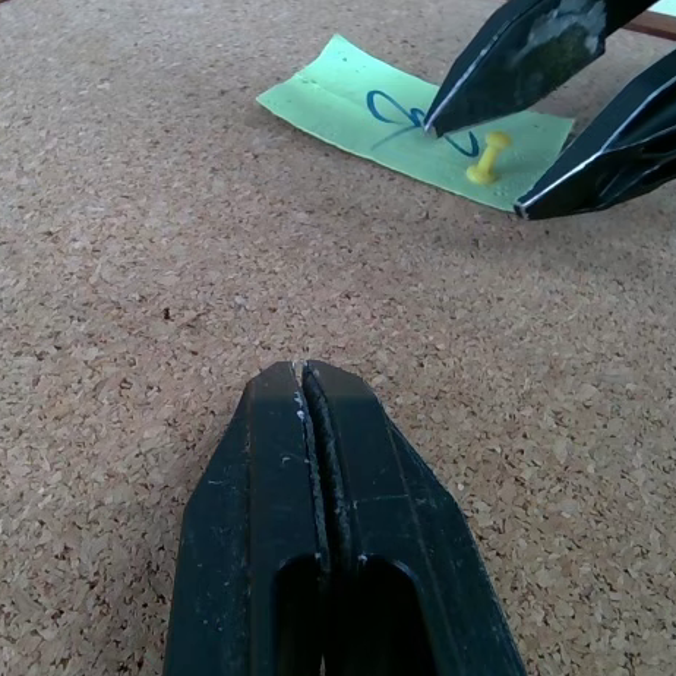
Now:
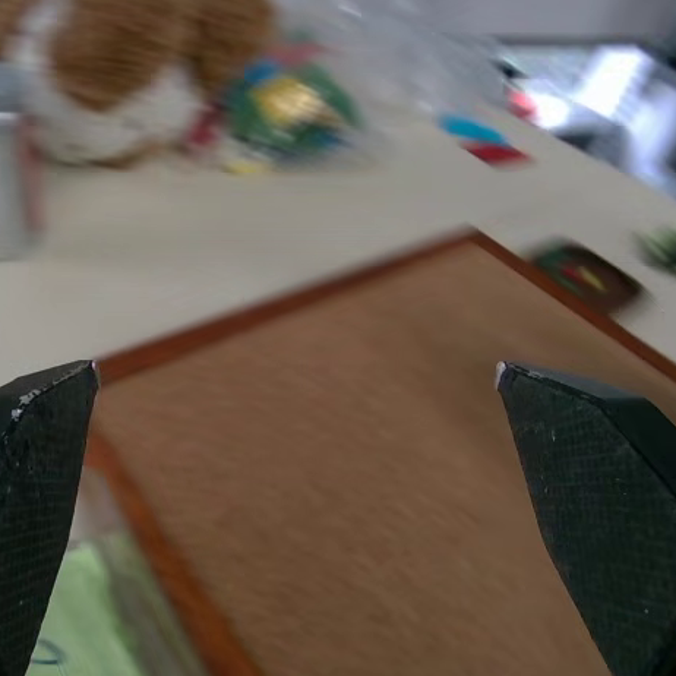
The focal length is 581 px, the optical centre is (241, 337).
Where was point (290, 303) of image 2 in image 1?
out of view
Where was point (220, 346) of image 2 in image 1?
out of view
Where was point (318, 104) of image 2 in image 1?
out of view
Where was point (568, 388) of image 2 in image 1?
on the gripper
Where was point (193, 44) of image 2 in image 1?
out of view
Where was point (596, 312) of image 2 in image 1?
out of view
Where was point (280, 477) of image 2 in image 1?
out of view
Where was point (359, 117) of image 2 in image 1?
out of view
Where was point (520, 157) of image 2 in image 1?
out of view
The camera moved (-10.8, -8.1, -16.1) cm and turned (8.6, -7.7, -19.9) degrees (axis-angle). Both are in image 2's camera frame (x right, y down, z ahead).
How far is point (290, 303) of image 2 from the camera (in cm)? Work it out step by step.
In image 1: out of view, so can't triangulate
Depth by eye ≈ 38.0 cm
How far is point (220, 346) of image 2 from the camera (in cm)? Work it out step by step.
In image 1: out of view, so can't triangulate
Depth by eye ≈ 34.0 cm
